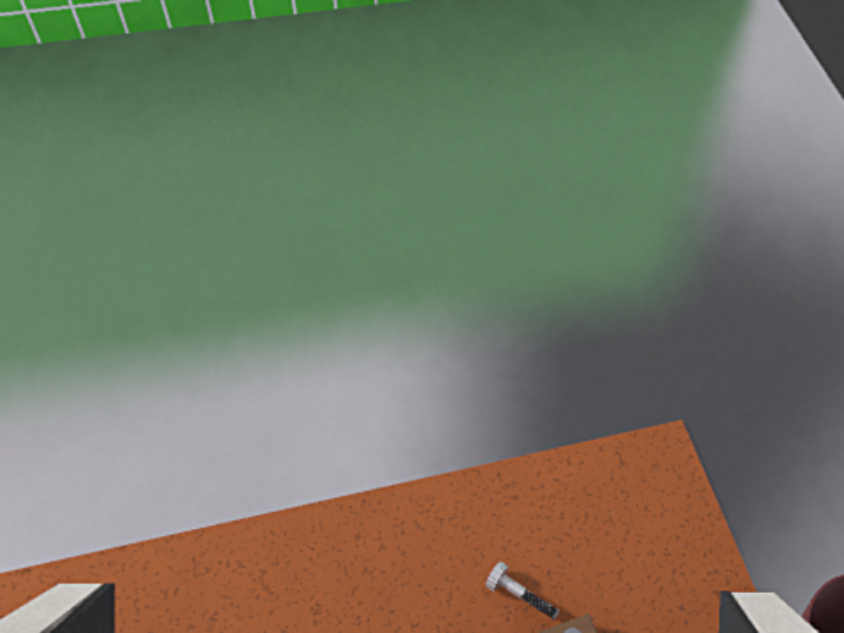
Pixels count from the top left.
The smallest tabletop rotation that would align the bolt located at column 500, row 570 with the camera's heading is 51°.
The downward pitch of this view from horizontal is 54°.
